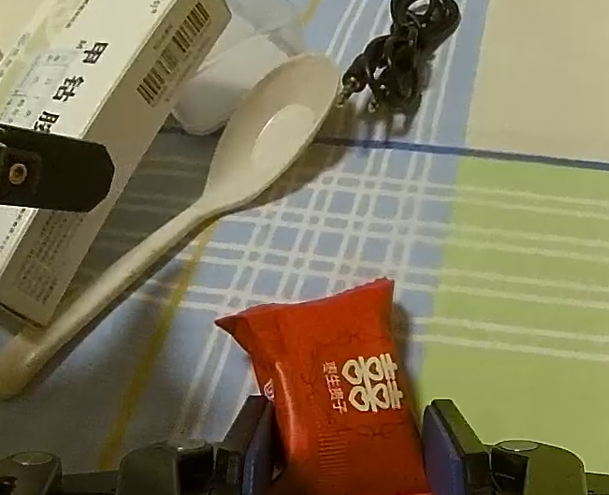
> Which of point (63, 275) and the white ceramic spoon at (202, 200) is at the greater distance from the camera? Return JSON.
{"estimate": "white ceramic spoon at (202, 200)"}
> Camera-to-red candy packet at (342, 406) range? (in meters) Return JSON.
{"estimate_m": 0.137}
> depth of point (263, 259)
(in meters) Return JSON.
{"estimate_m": 0.213}
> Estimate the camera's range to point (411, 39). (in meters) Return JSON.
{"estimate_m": 0.245}
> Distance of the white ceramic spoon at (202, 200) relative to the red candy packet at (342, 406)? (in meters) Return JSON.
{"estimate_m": 0.109}
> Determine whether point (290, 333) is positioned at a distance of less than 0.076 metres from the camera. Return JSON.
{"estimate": false}
